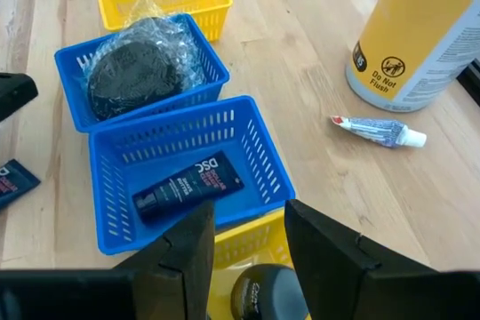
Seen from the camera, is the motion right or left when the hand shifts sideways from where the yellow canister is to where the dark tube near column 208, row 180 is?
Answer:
left
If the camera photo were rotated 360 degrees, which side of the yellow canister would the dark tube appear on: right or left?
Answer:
left
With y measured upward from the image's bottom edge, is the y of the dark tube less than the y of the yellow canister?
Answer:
yes
